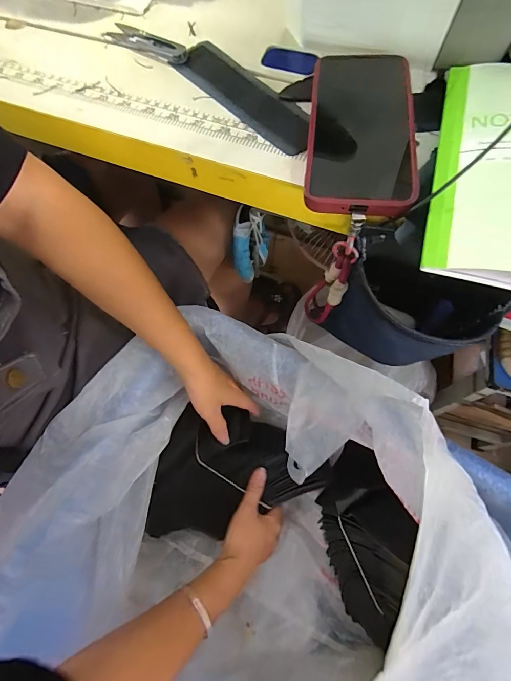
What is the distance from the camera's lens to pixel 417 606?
0.198m

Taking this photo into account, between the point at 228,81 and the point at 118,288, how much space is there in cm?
22.2

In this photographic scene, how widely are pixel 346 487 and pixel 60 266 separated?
425 mm

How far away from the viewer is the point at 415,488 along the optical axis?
340 millimetres

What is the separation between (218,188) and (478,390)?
1.772 ft

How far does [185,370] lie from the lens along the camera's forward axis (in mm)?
384

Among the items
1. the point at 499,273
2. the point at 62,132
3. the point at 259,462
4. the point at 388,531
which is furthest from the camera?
the point at 259,462

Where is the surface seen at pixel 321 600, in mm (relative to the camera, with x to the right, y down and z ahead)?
(92, 362, 526)

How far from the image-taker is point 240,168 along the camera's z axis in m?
0.283

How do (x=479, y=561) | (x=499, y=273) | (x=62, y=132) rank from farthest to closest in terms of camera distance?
1. (x=62, y=132)
2. (x=499, y=273)
3. (x=479, y=561)

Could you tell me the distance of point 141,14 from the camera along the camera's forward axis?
349 mm

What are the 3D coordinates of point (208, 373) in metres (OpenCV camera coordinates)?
(-0.053, 0.035, 0.398)

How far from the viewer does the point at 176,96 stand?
1.030ft

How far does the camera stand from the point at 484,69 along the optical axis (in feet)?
0.942

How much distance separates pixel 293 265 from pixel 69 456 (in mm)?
967

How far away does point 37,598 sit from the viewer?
342 mm

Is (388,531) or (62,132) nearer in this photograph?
(62,132)

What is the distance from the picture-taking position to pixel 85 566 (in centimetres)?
37.4

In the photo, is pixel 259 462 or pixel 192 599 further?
pixel 259 462

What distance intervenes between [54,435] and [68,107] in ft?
1.048

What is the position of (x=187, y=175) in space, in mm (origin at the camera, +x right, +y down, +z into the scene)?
(-62, -151, 311)

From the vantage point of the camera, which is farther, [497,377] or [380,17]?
[497,377]

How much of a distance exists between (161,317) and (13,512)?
0.215 m
